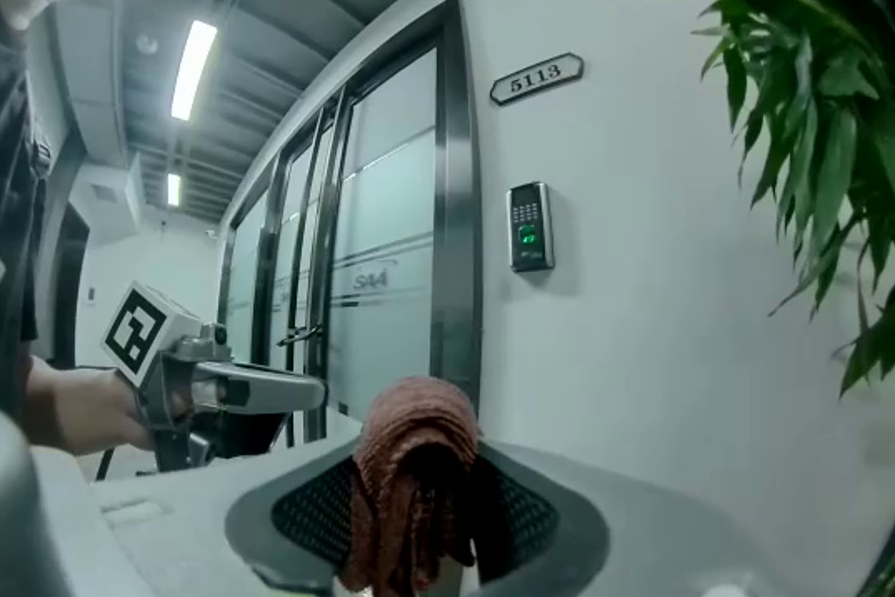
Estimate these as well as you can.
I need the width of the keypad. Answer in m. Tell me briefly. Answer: 0.084m, roughly.
